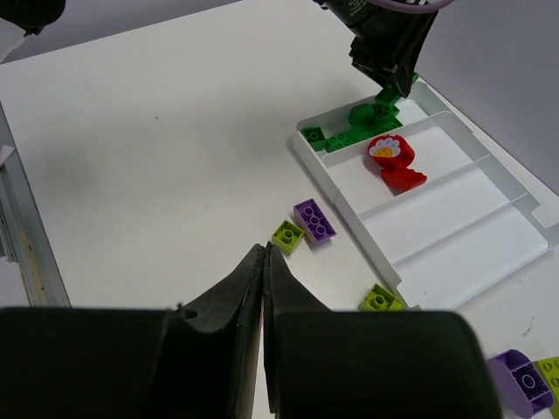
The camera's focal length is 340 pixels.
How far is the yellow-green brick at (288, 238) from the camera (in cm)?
45.8
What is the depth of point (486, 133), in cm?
60.7
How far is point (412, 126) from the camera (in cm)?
56.8
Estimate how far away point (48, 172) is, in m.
0.501
